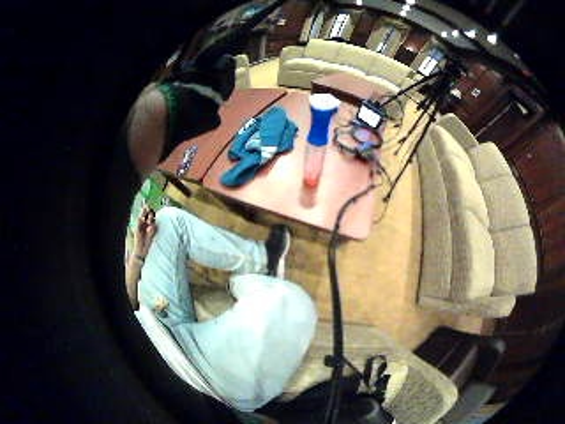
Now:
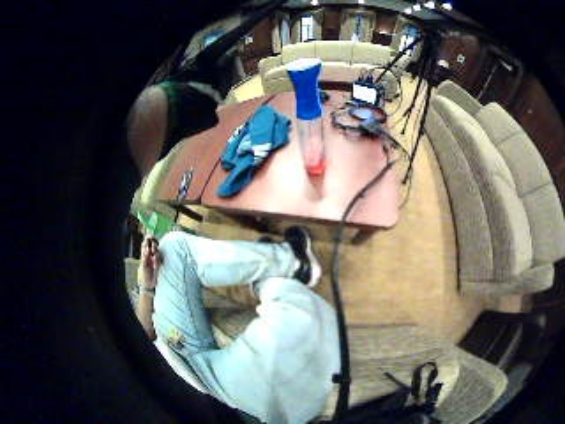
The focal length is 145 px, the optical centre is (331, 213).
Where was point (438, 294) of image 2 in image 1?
[398, 303]
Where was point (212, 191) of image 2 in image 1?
[215, 177]
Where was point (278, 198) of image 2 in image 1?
[275, 198]
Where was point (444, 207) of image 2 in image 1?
[415, 229]
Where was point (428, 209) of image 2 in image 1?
[400, 228]
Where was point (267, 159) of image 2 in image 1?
[271, 161]
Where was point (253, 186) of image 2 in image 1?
[254, 183]
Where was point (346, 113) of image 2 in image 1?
[348, 133]
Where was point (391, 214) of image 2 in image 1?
[365, 229]
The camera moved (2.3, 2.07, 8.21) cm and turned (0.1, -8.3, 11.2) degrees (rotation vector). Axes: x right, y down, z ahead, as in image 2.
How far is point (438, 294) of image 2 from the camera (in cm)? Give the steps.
Match in image 1: (398, 303)
Lens distortion: too large to triangulate
Depth by eye ≈ 63.8 cm
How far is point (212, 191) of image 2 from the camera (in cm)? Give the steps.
Match in image 1: (215, 177)
Lens distortion: too large to triangulate
Depth by eye ≈ 34.6 cm
